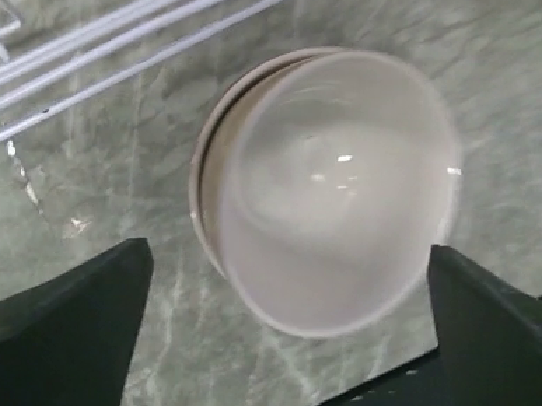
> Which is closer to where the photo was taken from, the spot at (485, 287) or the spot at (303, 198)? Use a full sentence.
Depth-wise, of the spot at (485, 287) and the spot at (303, 198), the nearer is the spot at (485, 287).
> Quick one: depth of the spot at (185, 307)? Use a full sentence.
From the lens, the spot at (185, 307) is about 11.9 inches away.
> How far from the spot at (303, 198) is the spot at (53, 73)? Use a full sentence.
From the spot at (53, 73) to the spot at (303, 198) it is 5.2 inches.
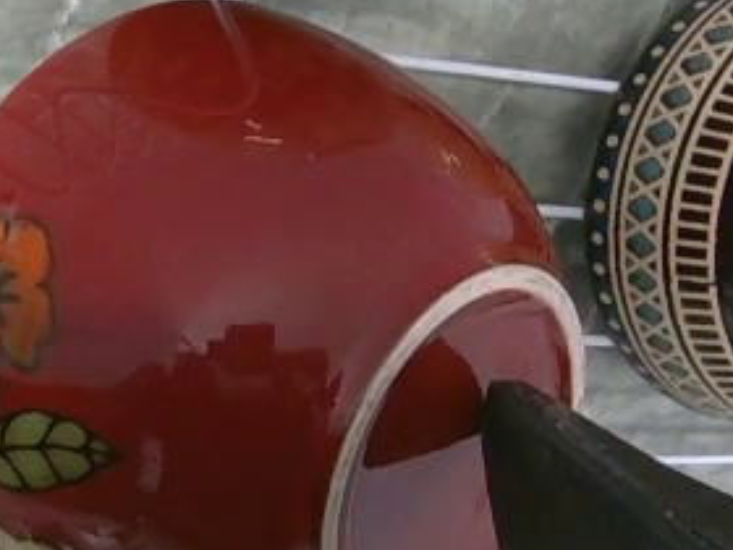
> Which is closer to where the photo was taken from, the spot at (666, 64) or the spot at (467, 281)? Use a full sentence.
Depth-wise, of the spot at (666, 64) and the spot at (467, 281), the nearer is the spot at (467, 281).
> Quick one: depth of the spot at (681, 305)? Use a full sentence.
From the lens, the spot at (681, 305) is about 9.1 inches away.
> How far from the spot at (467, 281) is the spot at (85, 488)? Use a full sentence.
From the spot at (85, 488) to the spot at (467, 281) it is 2.2 inches.
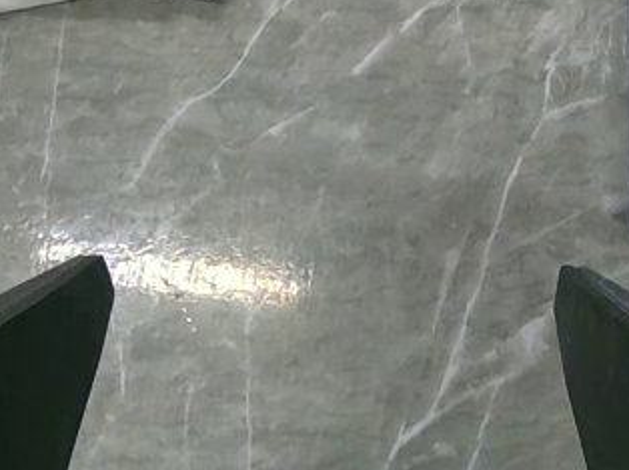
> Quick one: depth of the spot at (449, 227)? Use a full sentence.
From the lens, the spot at (449, 227) is about 12.5 inches away.
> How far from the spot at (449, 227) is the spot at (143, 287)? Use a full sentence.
From the spot at (143, 287) to the spot at (449, 227) it is 4.9 inches.
